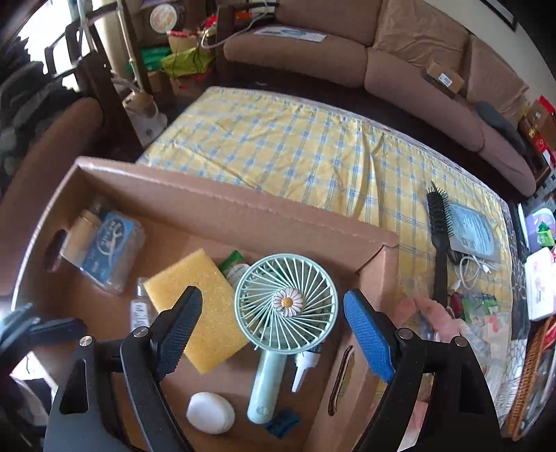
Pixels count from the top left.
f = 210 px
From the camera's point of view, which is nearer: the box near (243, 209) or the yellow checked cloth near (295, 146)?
the box
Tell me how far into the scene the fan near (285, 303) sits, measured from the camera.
~159 millimeters
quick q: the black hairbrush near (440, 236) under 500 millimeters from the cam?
yes
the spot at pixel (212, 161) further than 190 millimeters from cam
yes
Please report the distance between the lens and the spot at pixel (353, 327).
~98 millimeters
